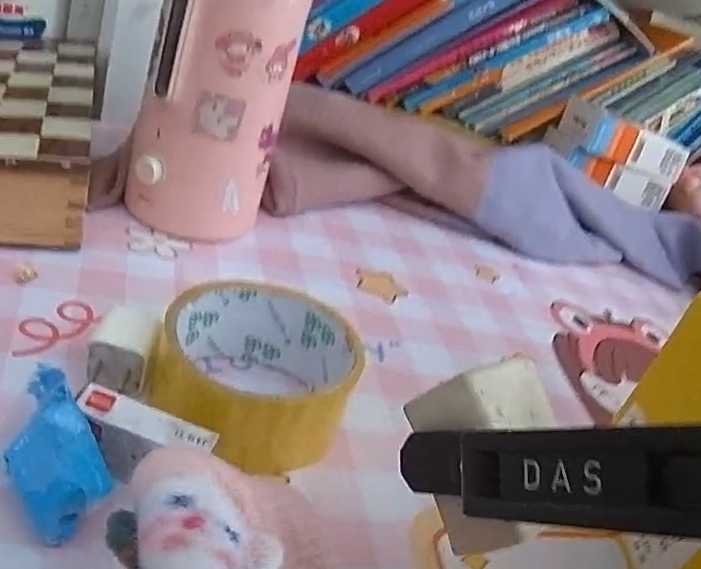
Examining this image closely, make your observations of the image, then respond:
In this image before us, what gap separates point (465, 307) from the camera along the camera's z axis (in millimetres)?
477

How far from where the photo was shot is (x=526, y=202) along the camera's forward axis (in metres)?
0.584

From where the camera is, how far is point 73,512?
0.727 ft

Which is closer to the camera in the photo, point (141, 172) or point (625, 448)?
point (625, 448)

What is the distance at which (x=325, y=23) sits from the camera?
63.0cm

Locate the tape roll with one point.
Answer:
[262, 373]

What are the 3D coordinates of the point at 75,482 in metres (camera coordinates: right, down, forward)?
(-0.091, 0.065, 0.219)

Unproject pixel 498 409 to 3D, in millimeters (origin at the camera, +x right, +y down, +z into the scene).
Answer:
(45, 36, 212)

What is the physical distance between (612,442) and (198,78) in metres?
0.320

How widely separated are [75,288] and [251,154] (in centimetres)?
13.1

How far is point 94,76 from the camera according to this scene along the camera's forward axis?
500 mm

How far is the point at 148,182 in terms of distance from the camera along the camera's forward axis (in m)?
0.410

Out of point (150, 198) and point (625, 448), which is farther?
point (150, 198)

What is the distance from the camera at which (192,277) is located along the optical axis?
396 millimetres

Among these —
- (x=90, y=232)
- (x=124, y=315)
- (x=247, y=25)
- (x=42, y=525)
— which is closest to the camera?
(x=42, y=525)

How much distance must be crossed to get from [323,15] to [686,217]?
42.0 centimetres

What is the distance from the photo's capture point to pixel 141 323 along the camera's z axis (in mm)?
306

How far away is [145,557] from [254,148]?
1.047 ft
